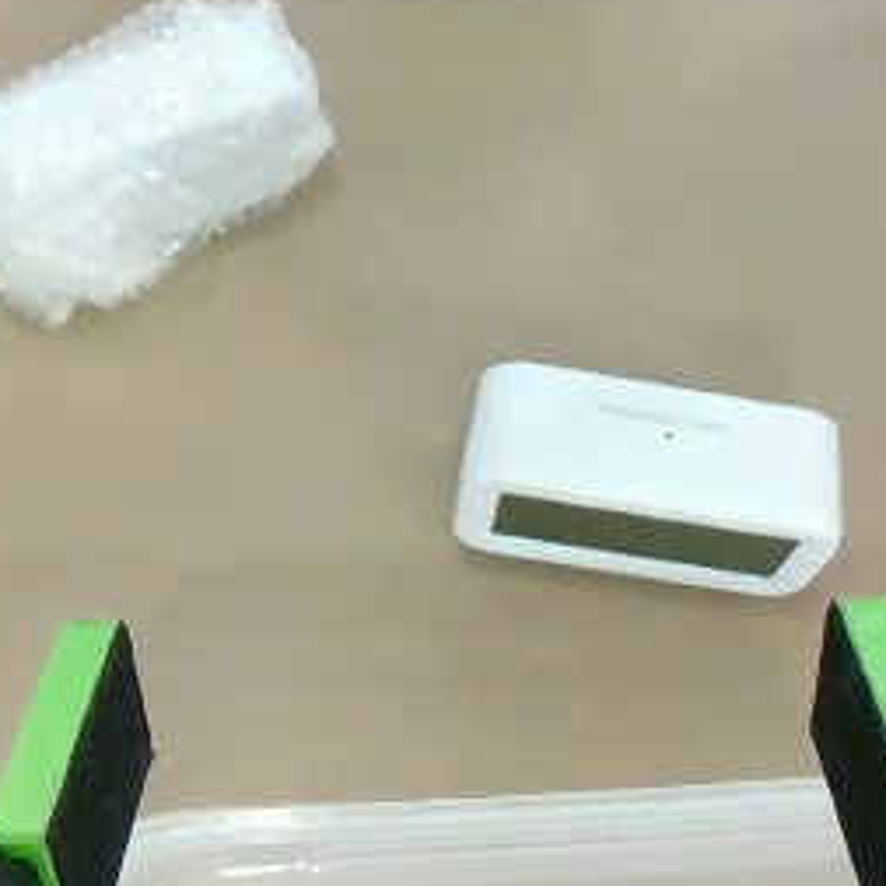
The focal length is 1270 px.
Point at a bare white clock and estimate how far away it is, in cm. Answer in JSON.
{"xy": [653, 478], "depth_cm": 42.8}
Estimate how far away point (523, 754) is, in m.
0.45
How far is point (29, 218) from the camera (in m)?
0.47
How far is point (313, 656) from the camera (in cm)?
46.0
